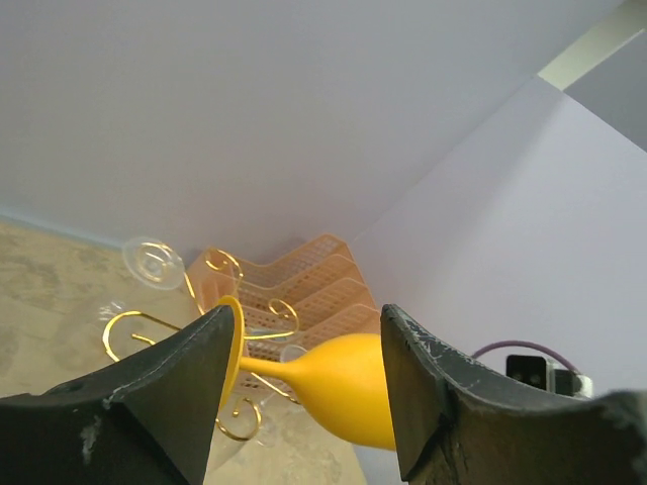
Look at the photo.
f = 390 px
How far off is pixel x=495, y=226 from pixel x=68, y=234 in m? Return JSON.
=> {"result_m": 0.946}
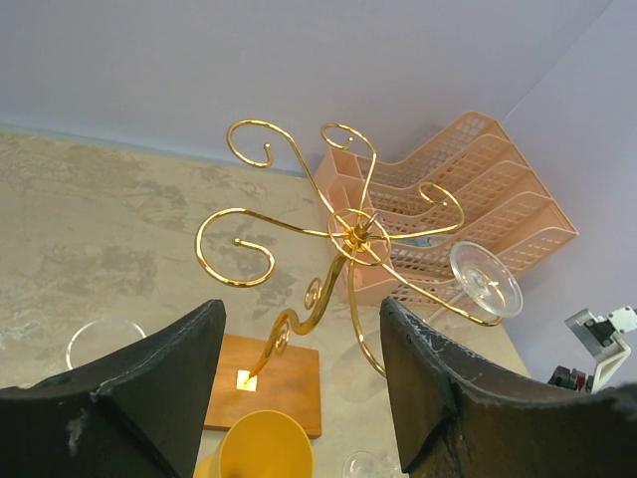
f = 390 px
How far off is pixel x=330, y=284 from pixel x=397, y=315 in m? Return JSON.
=> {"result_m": 0.209}
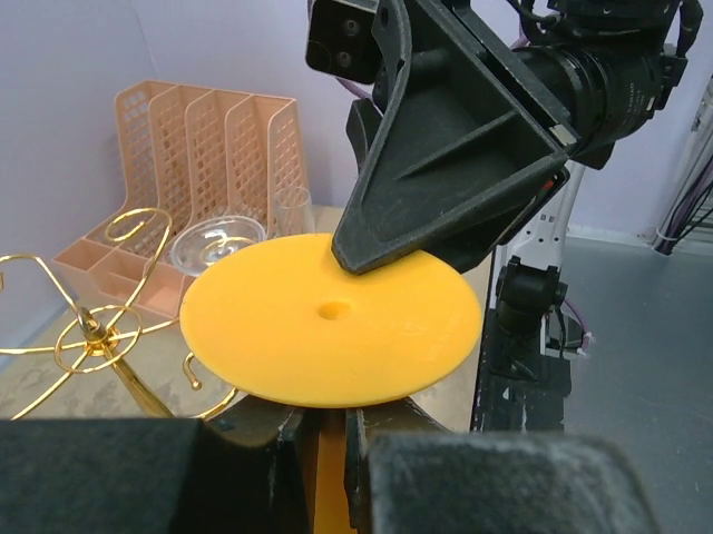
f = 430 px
How far off is pixel x=113, y=384 from pixel x=295, y=96 in m? Return JSON.
=> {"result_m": 0.603}
